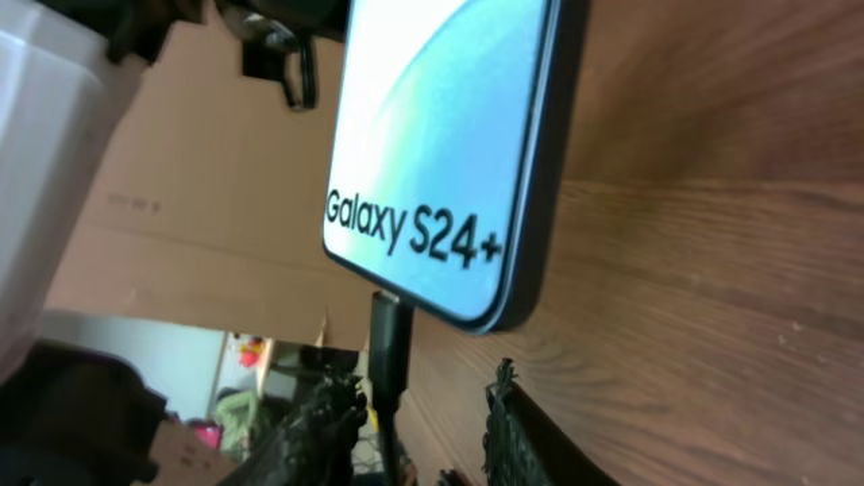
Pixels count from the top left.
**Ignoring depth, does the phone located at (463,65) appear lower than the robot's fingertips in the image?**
No.

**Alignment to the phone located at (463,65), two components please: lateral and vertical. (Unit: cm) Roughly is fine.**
The alignment correction needed for the phone located at (463,65) in the gripper's own frame is 1 centimetre right and 7 centimetres up.

